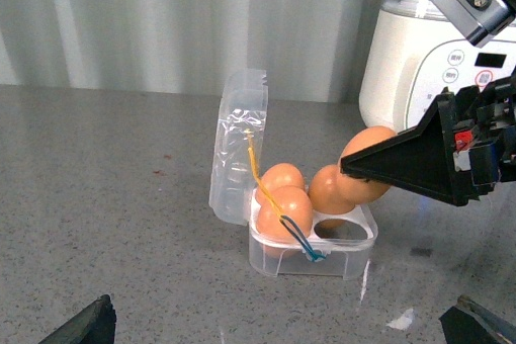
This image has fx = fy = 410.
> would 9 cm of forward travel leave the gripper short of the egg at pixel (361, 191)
yes
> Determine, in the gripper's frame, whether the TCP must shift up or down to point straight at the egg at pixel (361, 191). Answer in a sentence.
To aim directly at the egg at pixel (361, 191), the end effector must shift, in its own frame, down.
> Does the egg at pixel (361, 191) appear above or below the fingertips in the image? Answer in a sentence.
In the image, the egg at pixel (361, 191) is above the fingertips.
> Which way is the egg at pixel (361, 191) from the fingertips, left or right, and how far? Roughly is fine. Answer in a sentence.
Laterally, the egg at pixel (361, 191) lies away from the gripper tips by 8 cm right.
